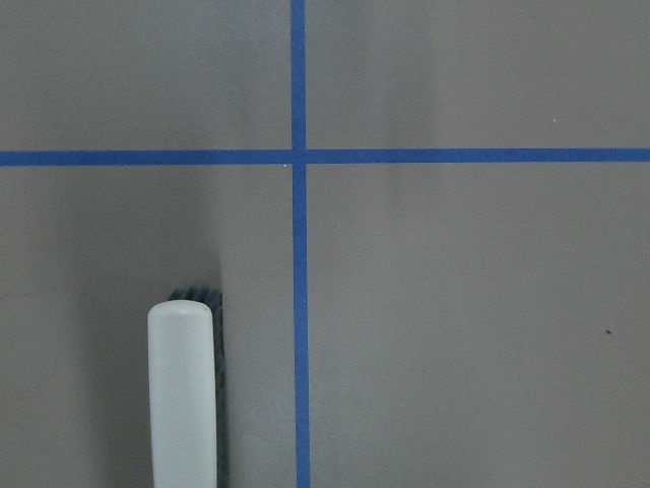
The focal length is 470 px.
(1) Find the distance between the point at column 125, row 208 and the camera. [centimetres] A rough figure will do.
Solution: 32 centimeters.
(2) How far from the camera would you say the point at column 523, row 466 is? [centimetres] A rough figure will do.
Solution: 35 centimeters.
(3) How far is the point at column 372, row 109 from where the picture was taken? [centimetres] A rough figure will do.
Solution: 33 centimeters.
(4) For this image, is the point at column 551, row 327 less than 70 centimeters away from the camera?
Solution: Yep.
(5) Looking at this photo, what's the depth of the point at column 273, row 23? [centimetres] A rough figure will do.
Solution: 32 centimeters.
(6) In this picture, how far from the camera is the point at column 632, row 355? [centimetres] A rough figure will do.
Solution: 35 centimeters.
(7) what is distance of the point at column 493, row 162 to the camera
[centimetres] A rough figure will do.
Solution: 34 centimeters.
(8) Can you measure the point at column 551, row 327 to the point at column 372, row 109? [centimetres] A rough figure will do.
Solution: 21 centimeters.
